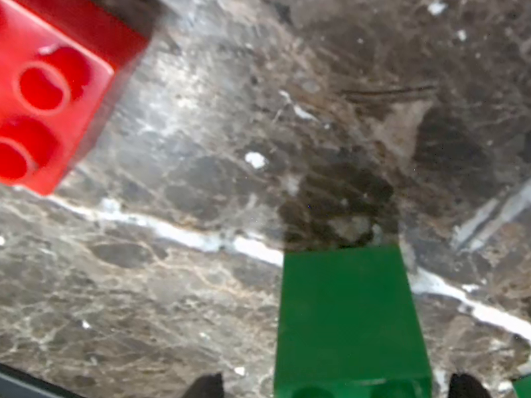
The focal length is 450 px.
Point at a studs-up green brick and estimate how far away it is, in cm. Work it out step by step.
Position in the image: (353, 367)
Edges: (275, 379), (430, 367)
Apparent span = sqrt((430 - 275)^2 + (379 - 367)^2) = 155 px
Actual span ≈ 3.0 cm
Distance from the camera = focal length * actual span / apparent span = 450 * 3.0 / 155 = 8.7 cm
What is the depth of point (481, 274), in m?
0.126
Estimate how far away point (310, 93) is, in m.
0.102
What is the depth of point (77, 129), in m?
0.084
